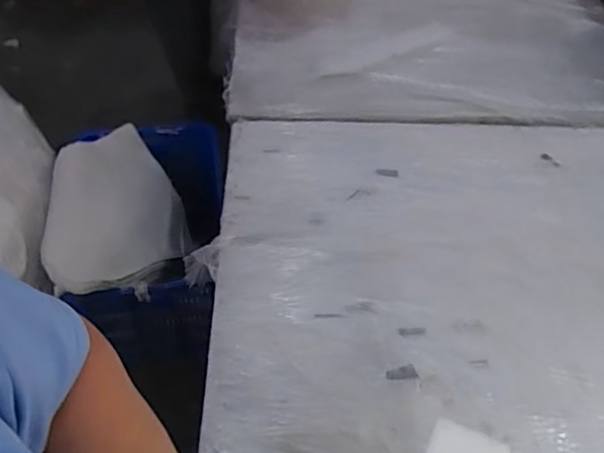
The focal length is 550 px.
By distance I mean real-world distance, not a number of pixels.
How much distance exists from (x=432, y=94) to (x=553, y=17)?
0.591 m

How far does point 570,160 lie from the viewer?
127.2 cm

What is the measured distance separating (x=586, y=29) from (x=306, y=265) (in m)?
1.220

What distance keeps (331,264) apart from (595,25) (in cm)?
121.6

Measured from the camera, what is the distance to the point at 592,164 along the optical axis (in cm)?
125.3

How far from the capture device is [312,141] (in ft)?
4.193

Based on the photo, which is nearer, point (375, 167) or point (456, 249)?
point (456, 249)

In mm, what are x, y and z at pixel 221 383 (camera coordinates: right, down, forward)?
(-132, 257, 891)

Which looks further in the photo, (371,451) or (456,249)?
(456,249)

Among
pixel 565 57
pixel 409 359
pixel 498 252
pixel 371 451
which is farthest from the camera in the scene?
pixel 565 57

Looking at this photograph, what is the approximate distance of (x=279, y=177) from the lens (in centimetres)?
120.2

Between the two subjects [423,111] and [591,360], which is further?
[423,111]

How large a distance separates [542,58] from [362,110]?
60.1 centimetres

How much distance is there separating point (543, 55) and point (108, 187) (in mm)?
1278

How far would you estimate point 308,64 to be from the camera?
1457 mm

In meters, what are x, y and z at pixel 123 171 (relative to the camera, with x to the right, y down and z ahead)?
(-0.497, -0.154, 1.518)

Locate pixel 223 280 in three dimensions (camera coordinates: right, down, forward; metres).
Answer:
(-0.147, 0.101, 1.022)

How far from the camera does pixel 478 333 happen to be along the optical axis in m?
0.961

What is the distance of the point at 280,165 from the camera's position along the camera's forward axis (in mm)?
1232

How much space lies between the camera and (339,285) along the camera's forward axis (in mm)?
1021

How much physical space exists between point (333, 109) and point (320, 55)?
22.1cm

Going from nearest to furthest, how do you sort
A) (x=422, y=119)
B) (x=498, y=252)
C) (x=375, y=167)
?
1. (x=498, y=252)
2. (x=375, y=167)
3. (x=422, y=119)

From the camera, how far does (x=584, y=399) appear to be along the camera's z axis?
0.901 m
